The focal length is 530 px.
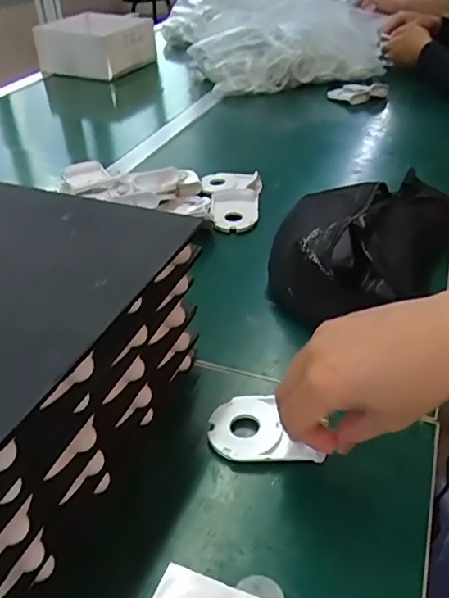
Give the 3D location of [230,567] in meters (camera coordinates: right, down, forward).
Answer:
(0.004, 0.158, 0.309)

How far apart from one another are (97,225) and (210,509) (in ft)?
0.663

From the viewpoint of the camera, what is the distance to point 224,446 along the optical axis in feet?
1.212

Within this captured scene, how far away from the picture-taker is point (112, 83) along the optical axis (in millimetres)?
1301

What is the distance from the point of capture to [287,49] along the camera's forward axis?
3.995 ft

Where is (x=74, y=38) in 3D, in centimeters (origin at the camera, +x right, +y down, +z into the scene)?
(-35.6, -62.2, 126.8)

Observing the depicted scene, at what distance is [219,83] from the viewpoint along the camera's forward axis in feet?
3.958

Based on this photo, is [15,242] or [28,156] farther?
[28,156]

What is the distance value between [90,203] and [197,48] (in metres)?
1.065

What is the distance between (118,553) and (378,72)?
1.394 metres

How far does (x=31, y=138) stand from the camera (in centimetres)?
154.1

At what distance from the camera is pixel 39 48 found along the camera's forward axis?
1.348 meters

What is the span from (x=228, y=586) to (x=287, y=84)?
1130 mm

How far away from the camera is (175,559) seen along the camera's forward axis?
0.315 m

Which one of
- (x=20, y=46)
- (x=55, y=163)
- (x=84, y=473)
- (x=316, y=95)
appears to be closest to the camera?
(x=84, y=473)

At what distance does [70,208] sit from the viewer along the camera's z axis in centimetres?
39.1

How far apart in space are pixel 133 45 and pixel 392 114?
2.130 ft

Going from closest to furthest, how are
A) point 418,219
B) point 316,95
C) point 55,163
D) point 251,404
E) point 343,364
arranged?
point 343,364 → point 251,404 → point 418,219 → point 316,95 → point 55,163

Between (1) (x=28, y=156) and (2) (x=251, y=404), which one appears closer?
(2) (x=251, y=404)

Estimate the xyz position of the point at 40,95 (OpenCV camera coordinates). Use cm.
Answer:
(-49.1, -54.4, 142.1)

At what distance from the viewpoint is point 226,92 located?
120.2 centimetres

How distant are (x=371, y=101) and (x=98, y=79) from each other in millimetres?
654

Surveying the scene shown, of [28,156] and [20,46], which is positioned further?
[28,156]
